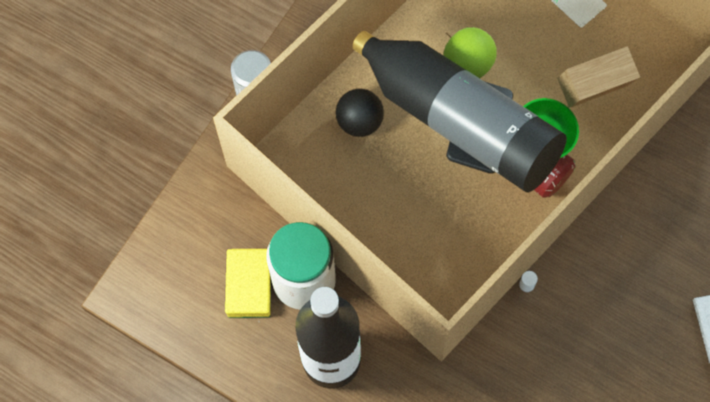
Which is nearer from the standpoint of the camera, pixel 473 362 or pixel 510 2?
pixel 473 362

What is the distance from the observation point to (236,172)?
1.78 meters

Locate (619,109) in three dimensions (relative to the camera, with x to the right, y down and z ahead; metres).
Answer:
(0.370, -0.128, 1.815)

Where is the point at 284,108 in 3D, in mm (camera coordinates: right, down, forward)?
(-98, -128, 1788)

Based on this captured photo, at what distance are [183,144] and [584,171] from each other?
1017mm

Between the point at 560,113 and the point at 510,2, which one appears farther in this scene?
the point at 510,2

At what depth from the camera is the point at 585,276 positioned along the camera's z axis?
68.40 inches

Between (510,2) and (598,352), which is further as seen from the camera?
(510,2)

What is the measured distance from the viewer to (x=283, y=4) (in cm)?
266.0

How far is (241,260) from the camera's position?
1.72 meters

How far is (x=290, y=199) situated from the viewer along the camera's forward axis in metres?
1.65

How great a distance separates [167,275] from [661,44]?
2.520 feet

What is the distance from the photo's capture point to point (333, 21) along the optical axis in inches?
67.08

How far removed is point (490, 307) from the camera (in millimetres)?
1709

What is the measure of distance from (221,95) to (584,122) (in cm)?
98.6

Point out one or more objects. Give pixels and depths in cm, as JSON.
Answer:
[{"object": "bottle", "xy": [465, 110], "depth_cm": 162.9}]

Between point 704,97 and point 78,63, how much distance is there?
4.349ft

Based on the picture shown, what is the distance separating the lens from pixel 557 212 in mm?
1589
